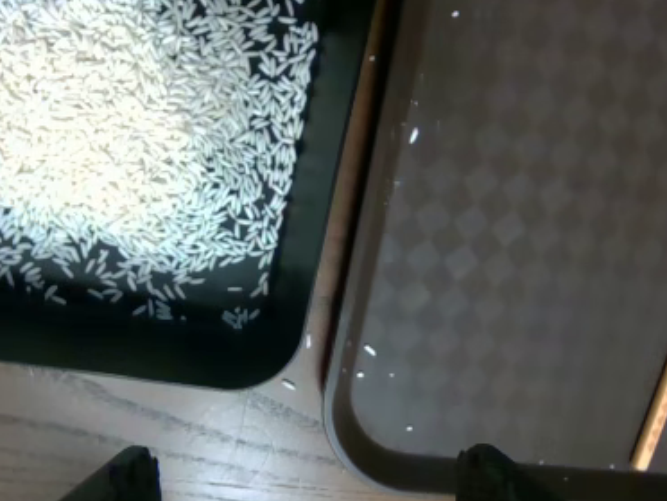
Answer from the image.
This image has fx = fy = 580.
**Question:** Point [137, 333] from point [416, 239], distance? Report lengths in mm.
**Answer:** roughly 120 millimetres

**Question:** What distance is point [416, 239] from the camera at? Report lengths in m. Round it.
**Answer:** Roughly 0.25 metres.

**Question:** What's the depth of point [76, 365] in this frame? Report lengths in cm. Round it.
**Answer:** It's 20 centimetres away.

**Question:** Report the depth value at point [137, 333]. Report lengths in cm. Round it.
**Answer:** Maybe 23 centimetres.

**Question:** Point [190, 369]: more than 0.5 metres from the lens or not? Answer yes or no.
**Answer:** no

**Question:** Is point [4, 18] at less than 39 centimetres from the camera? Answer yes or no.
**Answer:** yes

